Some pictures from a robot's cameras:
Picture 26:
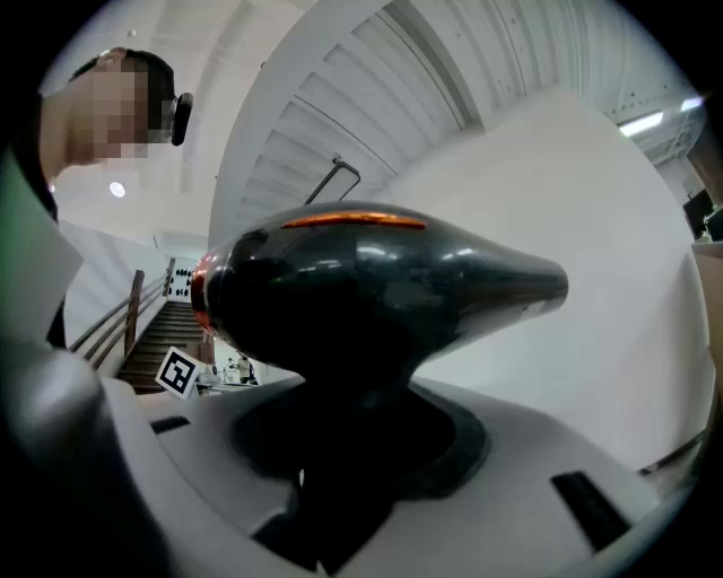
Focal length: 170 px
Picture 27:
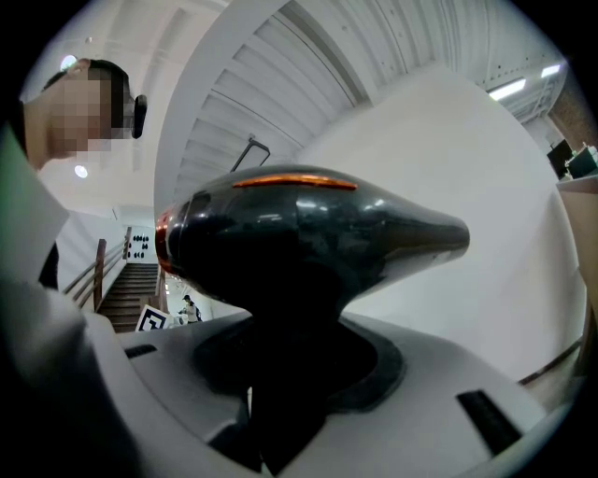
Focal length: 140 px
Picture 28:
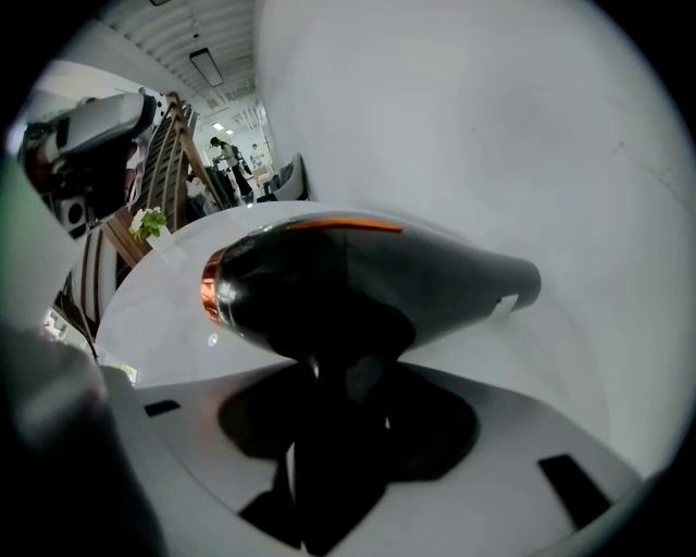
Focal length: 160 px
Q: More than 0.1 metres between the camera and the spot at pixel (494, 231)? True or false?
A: True
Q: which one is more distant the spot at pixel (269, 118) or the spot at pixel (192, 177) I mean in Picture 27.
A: Farther: the spot at pixel (192, 177)
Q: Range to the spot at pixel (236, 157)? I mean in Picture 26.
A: Around 0.893 metres.
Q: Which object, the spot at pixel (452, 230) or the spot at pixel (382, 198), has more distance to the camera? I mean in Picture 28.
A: The spot at pixel (382, 198) sits farther back.
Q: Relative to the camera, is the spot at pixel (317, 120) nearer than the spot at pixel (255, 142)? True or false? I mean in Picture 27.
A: False
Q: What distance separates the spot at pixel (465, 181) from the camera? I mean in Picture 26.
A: Looks like 1.014 metres.
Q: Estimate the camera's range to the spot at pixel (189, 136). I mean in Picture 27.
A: Approximately 0.932 metres.
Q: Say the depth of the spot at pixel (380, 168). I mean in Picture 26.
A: Looks like 1.382 metres.
